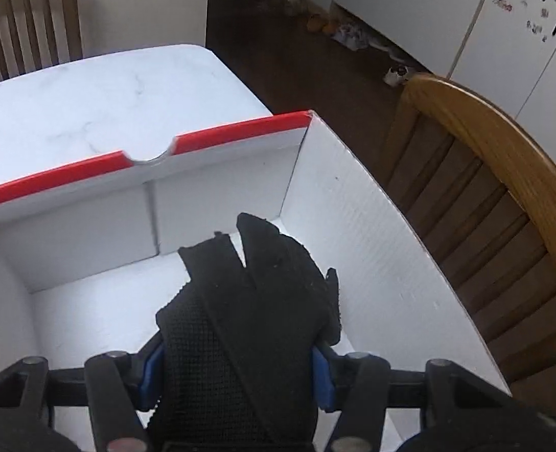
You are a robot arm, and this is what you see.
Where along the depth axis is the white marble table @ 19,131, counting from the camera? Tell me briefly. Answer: Its depth is about 288mm.
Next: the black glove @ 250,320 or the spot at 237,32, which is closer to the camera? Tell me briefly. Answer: Pretty sure it's the black glove @ 250,320.
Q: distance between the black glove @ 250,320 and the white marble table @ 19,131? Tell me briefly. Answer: Roughly 305mm in a straight line.
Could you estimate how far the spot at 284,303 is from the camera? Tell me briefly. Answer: Depth: 135mm.
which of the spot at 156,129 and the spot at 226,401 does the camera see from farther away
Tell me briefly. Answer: It would be the spot at 156,129.
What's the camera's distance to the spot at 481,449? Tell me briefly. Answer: Depth: 55mm.
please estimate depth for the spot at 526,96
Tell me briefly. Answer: Roughly 1314mm from the viewpoint.
